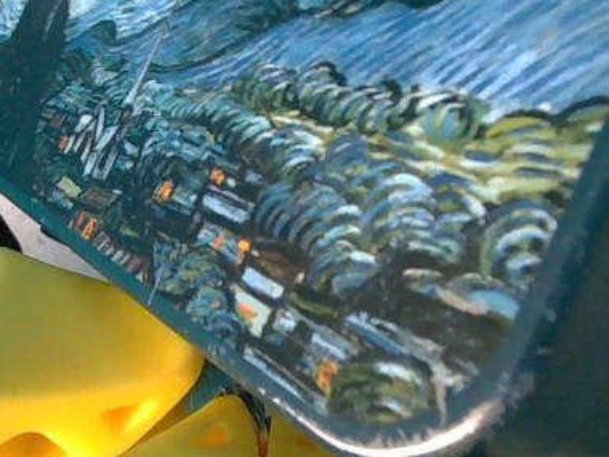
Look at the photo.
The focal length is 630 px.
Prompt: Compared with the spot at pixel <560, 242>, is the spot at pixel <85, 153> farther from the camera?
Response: yes

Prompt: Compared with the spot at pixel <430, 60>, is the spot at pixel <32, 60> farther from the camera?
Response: yes

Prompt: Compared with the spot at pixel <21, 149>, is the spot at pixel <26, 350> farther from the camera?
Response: no

